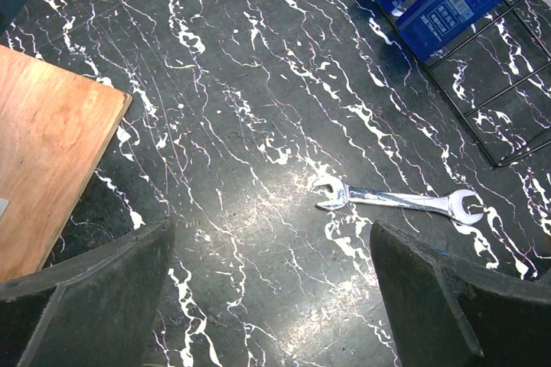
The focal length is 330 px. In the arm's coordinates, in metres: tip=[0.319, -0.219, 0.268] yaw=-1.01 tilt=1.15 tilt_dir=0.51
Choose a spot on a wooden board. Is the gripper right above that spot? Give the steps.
Wooden board: at (40, 115)
Spot straight below the gripper: (247, 259)
Error right in the picture ≈ -0.251 m
Error up in the picture ≈ 0.162 m
Picture right, in the arm's axes = (cos(yaw), sin(yaw)) = (cos(-1.01), sin(-1.01)) = (0.532, -0.847)
Picture up, in the arm's axes = (-sin(yaw), cos(yaw)) = (0.847, 0.532)
Move = error right × picture right + error up × picture up = -0.251 × (0.532, -0.847) + 0.162 × (0.847, 0.532) = (0.004, 0.299) m
Target = tip + move = (0.319, -0.219) + (0.004, 0.299) = (0.323, 0.080) m
Length of the move = √(0.004² + 0.299²) = 0.299 m
Lined up (within 0.02 m)? 0.299 ≥ 0.02, so no
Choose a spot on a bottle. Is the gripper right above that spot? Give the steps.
Bottle: at (436, 19)
Spot straight below the gripper: (247, 259)
Error right in the picture ≈ 0.231 m
Error up in the picture ≈ 0.298 m
Picture right, in the arm's axes = (cos(yaw), sin(yaw)) = (cos(-1.01), sin(-1.01)) = (0.532, -0.847)
Picture up, in the arm's axes = (-sin(yaw), cos(yaw)) = (0.847, 0.532)
Move = error right × picture right + error up × picture up = 0.231 × (0.532, -0.847) + 0.298 × (0.847, 0.532) = (0.375, -0.037) m
Target = tip + move = (0.319, -0.219) + (0.375, -0.037) = (0.694, -0.256) m
Length of the move = √(0.375² + (-0.037)²) = 0.377 m
Lined up (within 0.02 m)? 0.377 ≥ 0.02, so no
